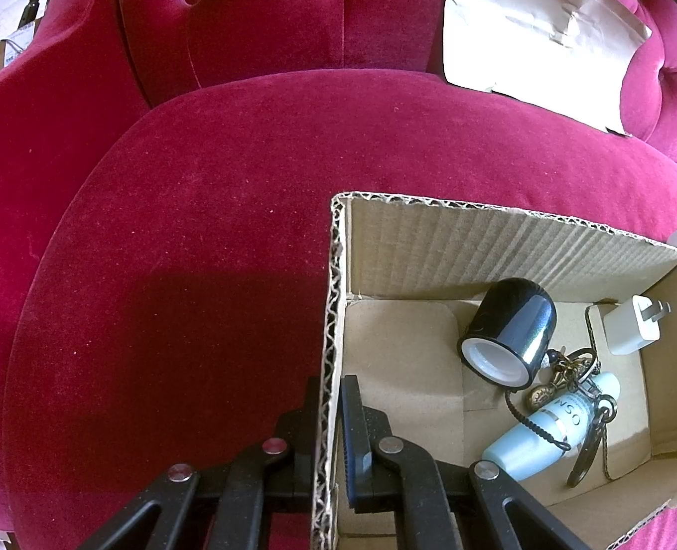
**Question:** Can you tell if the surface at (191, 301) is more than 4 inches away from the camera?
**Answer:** Yes

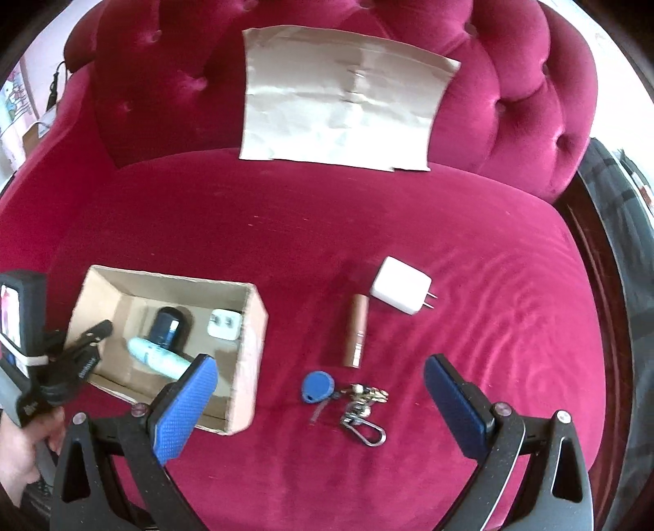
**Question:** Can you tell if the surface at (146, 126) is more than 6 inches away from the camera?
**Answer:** Yes

